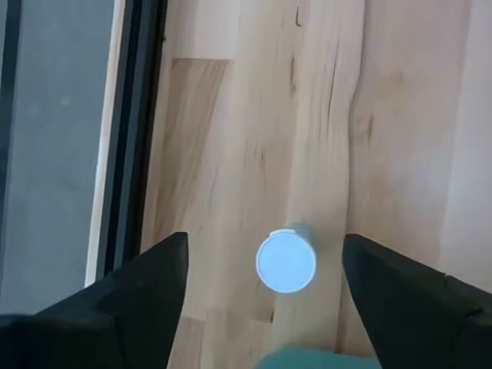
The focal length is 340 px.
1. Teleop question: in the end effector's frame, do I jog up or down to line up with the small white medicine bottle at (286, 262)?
down
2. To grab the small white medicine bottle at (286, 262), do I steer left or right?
right
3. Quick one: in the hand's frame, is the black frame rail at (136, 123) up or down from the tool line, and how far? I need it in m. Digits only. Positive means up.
0.023
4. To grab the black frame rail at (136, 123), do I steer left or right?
left
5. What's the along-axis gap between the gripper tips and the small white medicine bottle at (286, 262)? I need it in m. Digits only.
0.027
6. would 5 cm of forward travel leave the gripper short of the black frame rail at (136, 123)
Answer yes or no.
Yes
